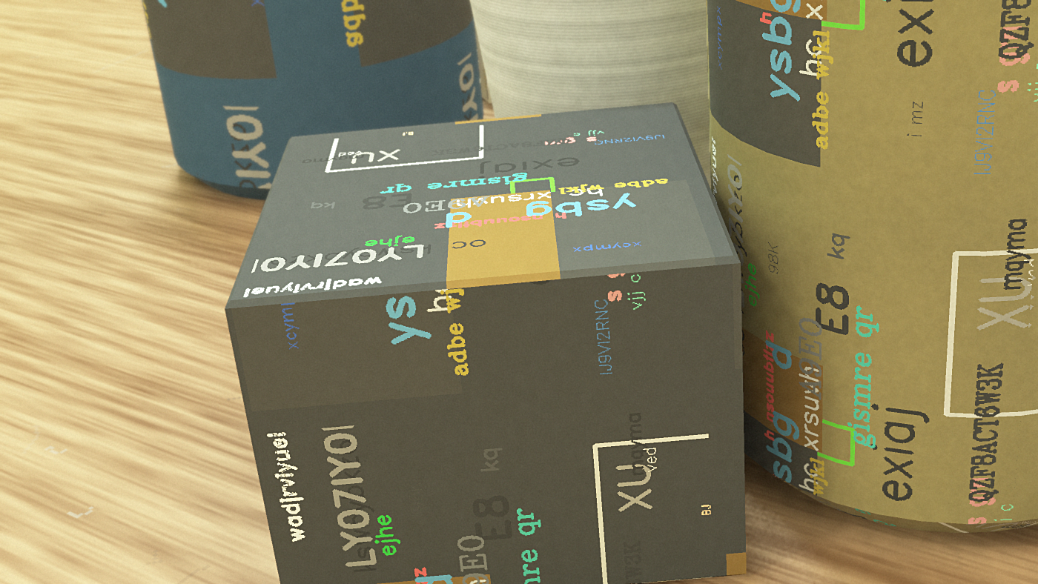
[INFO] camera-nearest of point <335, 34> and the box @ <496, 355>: The box @ <496, 355>.
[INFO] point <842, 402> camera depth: 19.9 centimetres.
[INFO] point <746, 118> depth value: 19.5 centimetres.
